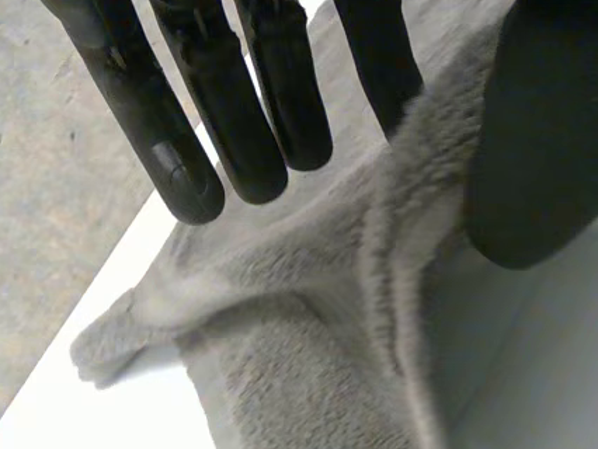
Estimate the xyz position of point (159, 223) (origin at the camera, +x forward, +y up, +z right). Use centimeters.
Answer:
(55.9, 0.1, -13.6)

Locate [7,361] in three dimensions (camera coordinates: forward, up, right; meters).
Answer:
(0.613, -0.146, -0.308)

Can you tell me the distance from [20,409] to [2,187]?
223 mm

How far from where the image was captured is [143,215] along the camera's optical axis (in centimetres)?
61.4

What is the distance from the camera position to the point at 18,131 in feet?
1.911

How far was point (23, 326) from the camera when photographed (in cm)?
61.3

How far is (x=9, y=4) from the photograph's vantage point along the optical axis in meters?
0.562

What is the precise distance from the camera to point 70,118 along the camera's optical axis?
59.9 centimetres

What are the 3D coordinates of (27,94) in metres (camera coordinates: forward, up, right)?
(0.580, 0.130, -0.271)

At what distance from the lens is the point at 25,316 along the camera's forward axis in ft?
2.011

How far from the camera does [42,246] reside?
608mm

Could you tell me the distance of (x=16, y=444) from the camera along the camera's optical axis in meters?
0.519

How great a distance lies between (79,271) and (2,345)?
107 mm

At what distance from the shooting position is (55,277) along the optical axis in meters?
0.617
